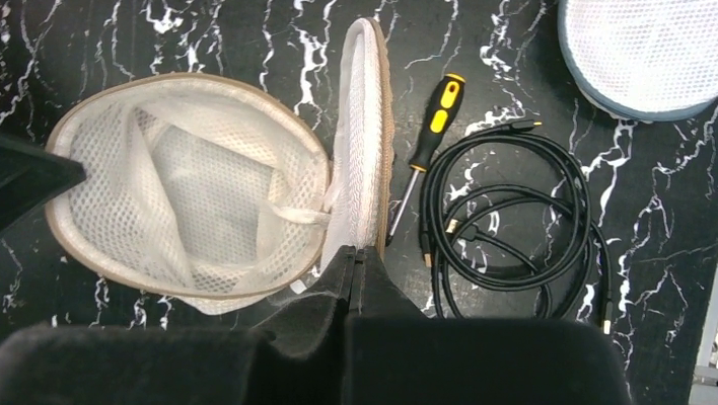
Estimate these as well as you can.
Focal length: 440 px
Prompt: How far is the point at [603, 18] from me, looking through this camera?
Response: 33.7 cm.

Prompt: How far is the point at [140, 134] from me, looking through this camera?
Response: 32.1 cm.

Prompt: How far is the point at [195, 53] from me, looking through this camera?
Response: 38.5 cm.

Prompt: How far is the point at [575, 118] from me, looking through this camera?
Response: 38.1 cm.

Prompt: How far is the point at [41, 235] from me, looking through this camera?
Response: 40.0 cm.

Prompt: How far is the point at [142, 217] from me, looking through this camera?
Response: 33.4 cm.

